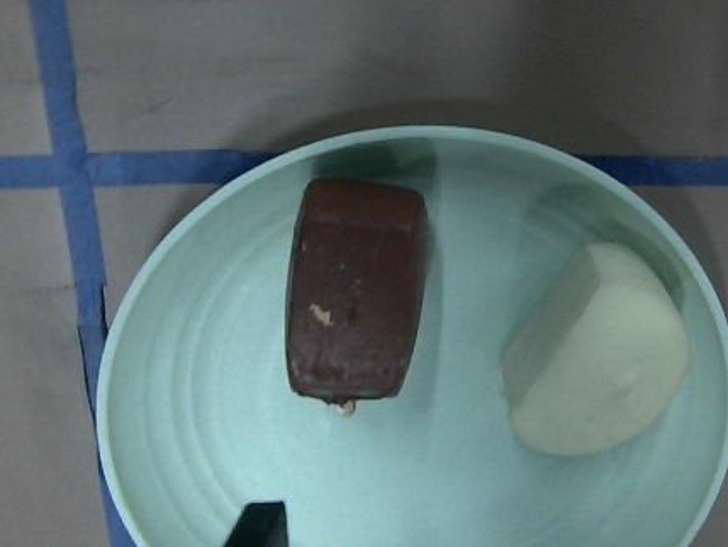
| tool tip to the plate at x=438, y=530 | 13.3 centimetres |
